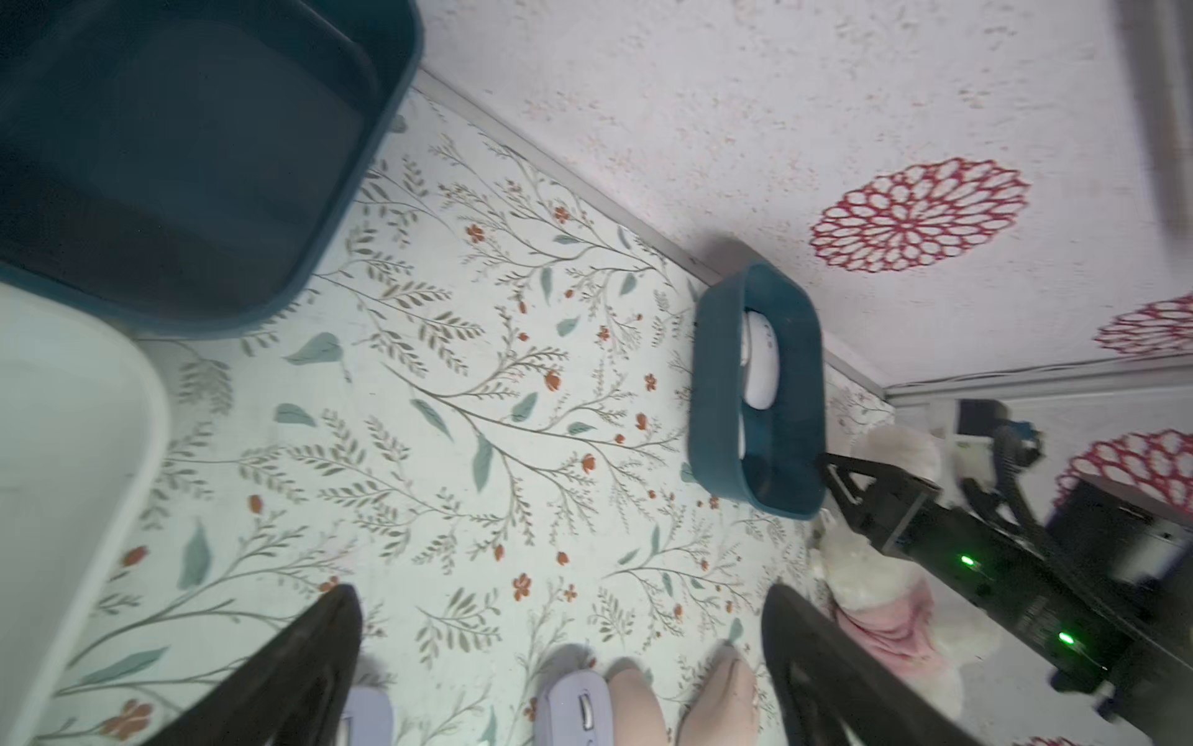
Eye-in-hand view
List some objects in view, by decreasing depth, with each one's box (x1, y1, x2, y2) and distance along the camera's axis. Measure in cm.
1. dark teal plastic bin: [689, 263, 825, 520]; 48.9 cm
2. white computer mouse: [743, 311, 780, 410]; 47.5 cm
3. dark teal plastic bin: [0, 0, 423, 335]; 22.8 cm

